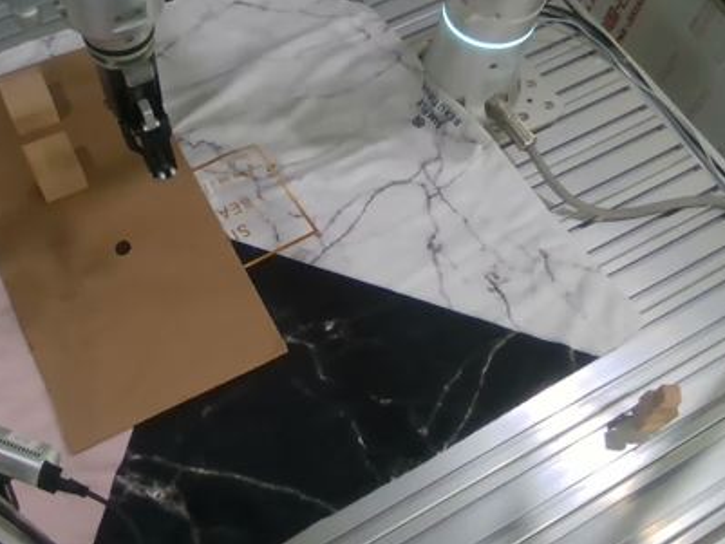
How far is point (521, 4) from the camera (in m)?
1.016
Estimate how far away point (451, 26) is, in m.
1.094
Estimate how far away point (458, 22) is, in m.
1.076
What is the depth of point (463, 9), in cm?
105.4
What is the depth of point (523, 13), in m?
1.033
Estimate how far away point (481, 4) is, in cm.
102.7
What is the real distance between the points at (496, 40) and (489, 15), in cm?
4.6
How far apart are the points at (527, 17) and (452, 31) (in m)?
0.097
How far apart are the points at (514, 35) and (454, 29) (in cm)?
7.6
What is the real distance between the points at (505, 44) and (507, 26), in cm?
3.7
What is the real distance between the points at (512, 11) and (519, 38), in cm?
6.5
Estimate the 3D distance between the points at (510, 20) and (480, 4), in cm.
4.6
